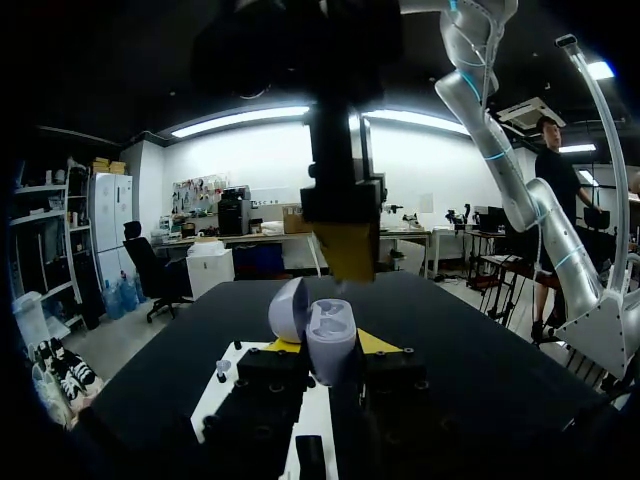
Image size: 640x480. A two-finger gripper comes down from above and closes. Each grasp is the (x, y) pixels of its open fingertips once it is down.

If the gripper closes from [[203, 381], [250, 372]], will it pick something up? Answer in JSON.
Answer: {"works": true}

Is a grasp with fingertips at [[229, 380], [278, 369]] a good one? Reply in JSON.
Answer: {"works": false, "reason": "finger_hits_object"}

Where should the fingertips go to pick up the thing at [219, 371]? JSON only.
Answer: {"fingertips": [[212, 378], [240, 375]]}

